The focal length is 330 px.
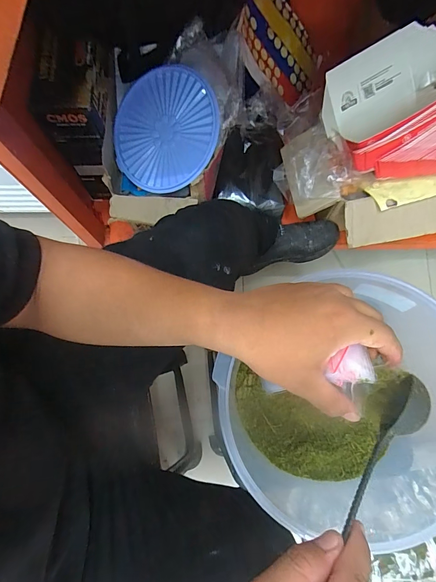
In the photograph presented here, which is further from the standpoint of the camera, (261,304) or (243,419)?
(243,419)

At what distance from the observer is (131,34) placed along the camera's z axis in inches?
29.14

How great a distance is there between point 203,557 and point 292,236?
686 millimetres

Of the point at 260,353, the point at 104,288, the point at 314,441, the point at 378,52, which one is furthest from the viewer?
the point at 378,52

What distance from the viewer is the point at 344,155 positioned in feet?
2.506

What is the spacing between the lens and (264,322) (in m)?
0.246

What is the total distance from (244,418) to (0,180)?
0.921 m

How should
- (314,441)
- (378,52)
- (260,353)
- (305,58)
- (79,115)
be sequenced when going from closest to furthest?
(260,353) < (314,441) < (79,115) < (378,52) < (305,58)

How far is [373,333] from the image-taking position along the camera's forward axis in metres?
0.247

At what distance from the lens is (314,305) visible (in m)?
0.248

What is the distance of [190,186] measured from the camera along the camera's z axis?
0.726m

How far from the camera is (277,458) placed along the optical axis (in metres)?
0.402

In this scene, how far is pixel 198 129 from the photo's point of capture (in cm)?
71.7

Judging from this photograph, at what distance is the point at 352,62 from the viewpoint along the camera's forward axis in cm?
74.4

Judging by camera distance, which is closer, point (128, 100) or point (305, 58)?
point (128, 100)

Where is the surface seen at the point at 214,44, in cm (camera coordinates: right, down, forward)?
(-0.8, -55.3, 78.9)

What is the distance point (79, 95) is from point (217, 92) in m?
0.272

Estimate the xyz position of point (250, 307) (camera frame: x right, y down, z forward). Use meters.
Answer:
(0.026, 0.015, 0.255)

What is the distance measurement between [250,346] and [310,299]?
0.060 m

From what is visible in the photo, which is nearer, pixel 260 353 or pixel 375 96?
pixel 260 353

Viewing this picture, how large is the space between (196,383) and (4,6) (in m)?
0.905

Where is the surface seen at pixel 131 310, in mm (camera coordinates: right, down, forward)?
(-77, 20, 287)

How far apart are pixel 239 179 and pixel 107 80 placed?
13.75 inches
